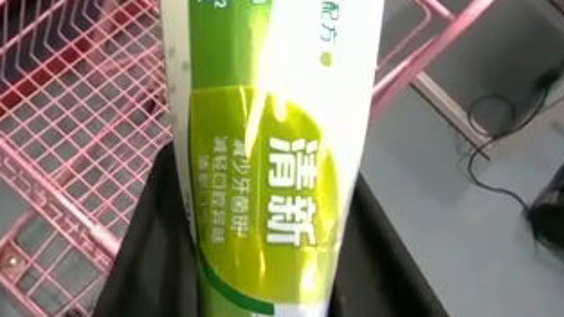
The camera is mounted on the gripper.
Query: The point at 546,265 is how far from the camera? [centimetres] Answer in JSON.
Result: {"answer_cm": 164}
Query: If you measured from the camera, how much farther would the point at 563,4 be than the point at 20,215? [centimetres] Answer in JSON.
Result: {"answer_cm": 85}
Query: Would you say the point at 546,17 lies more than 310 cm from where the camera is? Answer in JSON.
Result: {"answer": false}
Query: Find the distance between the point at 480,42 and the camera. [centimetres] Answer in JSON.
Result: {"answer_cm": 188}
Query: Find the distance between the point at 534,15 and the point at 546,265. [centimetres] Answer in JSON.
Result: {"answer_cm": 82}
